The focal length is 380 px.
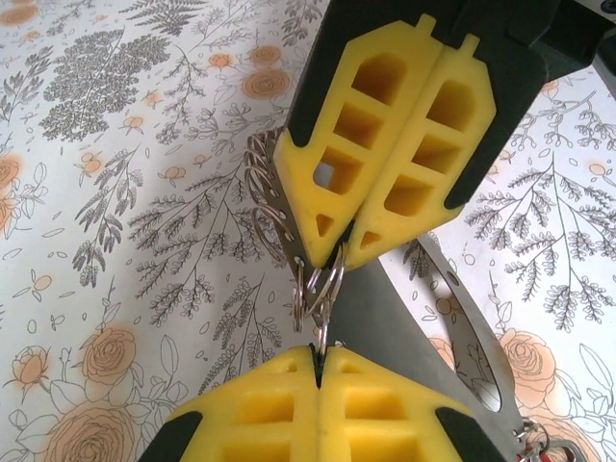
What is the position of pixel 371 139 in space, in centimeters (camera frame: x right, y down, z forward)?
(1.5, -2.2, 9.1)

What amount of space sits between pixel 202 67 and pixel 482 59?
0.285 m

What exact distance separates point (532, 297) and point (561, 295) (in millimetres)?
15

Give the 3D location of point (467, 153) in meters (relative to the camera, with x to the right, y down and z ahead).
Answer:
(0.038, -0.019, 0.092)

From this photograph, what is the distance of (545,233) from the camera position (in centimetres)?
20.8

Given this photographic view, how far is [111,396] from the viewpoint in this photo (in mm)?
174

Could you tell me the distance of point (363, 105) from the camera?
8.6cm

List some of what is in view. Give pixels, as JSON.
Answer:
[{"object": "band", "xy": [452, 318]}]

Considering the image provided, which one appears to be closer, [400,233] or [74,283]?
[400,233]

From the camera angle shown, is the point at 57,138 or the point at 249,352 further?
the point at 57,138

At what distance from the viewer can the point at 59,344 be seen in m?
0.190

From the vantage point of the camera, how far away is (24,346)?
7.49 inches

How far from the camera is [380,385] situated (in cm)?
7.2

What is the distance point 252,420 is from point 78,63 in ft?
1.236

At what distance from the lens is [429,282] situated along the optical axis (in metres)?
0.196

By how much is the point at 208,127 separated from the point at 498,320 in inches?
8.83

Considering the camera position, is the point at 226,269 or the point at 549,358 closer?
the point at 549,358

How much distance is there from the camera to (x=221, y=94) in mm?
294
